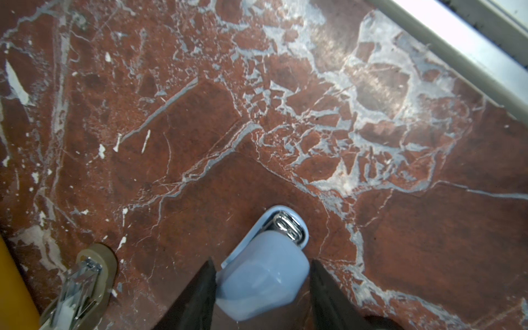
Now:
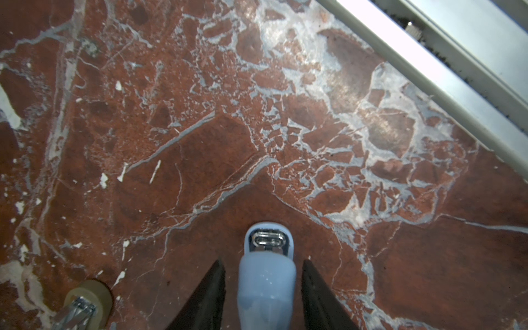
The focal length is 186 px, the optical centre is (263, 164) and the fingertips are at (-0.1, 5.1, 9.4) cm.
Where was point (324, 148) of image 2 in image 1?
[308, 112]
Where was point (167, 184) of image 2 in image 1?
[157, 153]
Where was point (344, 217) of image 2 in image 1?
[331, 184]
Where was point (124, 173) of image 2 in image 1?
[119, 143]
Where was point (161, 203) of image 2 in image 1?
[153, 172]
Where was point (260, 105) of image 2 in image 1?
[241, 68]
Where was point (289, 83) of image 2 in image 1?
[270, 42]
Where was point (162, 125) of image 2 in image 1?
[149, 94]
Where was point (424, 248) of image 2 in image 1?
[419, 218]
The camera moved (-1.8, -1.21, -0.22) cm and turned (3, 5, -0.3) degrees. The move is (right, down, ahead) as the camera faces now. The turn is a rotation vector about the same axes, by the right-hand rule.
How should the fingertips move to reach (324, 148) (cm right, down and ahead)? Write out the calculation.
Match in image 1: (308, 112)
Lens distortion: small
Corrected for the turn = (308, 112) rotated by (-3, -5, 0.3) degrees = (291, 123)
Parallax in x = 291 − 324 = -33 px
Pixels from centre = 291 − 263 = 28 px
Depth = (focal length × move right − pixels from centre × move ahead) ÷ parallax = (186 × (-1.8) − 28 × (-0.22)) ÷ (-33) = (-334.8 − (-6.16)) ÷ (-33) = -328.64 ÷ (-33) = 10.0 cm
Right of the camera = (x − centre x) × depth ÷ focal length = (324 − 263) × 10.0 ÷ 186 = 3.3 cm
Down from the camera = (y − centre y) × depth ÷ focal length = (148 − 164) × 10.0 ÷ 186 = -0.9 cm
From the fingertips = (right, down, depth) − fingertips = (3.3, -0.9, 10.0) − (-0.1, 5.1, 9.4) = (3.4, -6.0, 0.6) cm
Between the fingers? no
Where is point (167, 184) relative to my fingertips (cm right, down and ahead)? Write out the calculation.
Match in image 1: (157, 153)
Lens distortion: small
Corrected for the turn = (157, 153) rotated by (-3, -5, 0.3) degrees = (135, 162)
Parallax in x = 135 − 167 = -32 px
Pixels from centre = 135 − 263 = -128 px
Depth = (focal length × move right − pixels from centre × move ahead) ÷ parallax = (186 × (-1.8) − (-128) × (-0.22)) ÷ (-32) = (-334.8 − 28.16) ÷ (-32) = -362.96 ÷ (-32) = 11.3 cm
Right of the camera = (x − centre x) × depth ÷ focal length = (167 − 263) × 11.3 ÷ 186 = -5.8 cm
Down from the camera = (y − centre y) × depth ÷ focal length = (184 − 164) × 11.3 ÷ 186 = 1.2 cm
From the fingertips = (right, down, depth) − fingertips = (-5.8, 1.2, 11.3) − (-0.1, 5.1, 9.4) = (-5.7, -3.9, 1.9) cm
Between the fingers? no
